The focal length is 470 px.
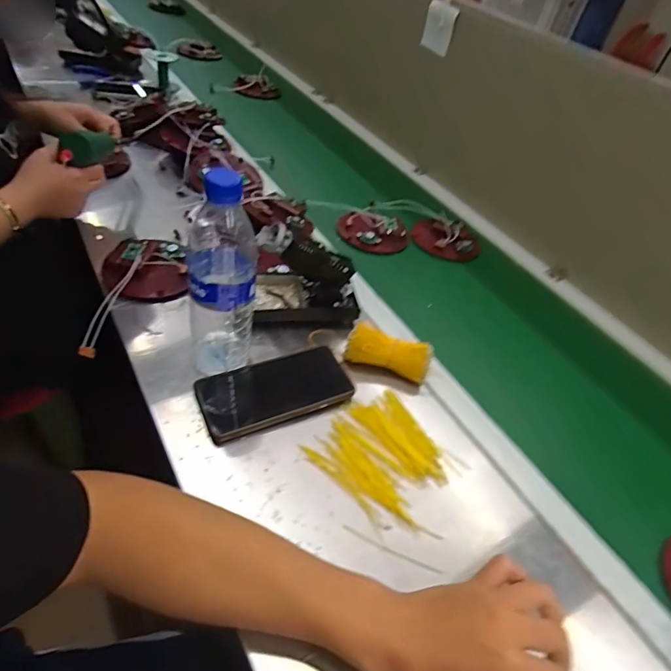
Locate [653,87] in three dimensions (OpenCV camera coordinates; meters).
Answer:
(0.454, -0.353, 0.677)

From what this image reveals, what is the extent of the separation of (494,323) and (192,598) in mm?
754

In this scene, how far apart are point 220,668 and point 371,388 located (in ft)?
1.06

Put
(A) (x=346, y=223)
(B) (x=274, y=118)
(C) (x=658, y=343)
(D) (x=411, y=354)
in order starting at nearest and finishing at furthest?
(D) (x=411, y=354) < (A) (x=346, y=223) < (C) (x=658, y=343) < (B) (x=274, y=118)

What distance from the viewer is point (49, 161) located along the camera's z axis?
639 millimetres

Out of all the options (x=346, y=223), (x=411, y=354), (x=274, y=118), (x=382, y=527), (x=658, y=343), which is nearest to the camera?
(x=382, y=527)

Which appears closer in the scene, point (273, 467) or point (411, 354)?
point (273, 467)

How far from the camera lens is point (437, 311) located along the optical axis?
3.118 ft

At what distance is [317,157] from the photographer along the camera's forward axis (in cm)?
134.7

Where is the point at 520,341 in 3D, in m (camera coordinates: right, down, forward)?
(0.365, 0.011, 0.938)

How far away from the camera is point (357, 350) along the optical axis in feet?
1.85

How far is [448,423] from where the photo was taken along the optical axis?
1.850 feet

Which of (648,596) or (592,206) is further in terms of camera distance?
(592,206)

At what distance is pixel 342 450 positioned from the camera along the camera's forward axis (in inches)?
19.37

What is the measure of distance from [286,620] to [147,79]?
142.8 cm

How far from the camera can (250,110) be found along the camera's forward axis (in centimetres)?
129.6

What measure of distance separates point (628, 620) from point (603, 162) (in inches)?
26.17

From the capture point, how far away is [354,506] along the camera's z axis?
449 mm

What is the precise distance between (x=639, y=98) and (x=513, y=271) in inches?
12.19

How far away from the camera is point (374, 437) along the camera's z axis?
511 mm

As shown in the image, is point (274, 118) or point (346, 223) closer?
point (346, 223)

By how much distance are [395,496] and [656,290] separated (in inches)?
28.50

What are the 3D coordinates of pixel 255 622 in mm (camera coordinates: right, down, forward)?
(-57, 205, 340)
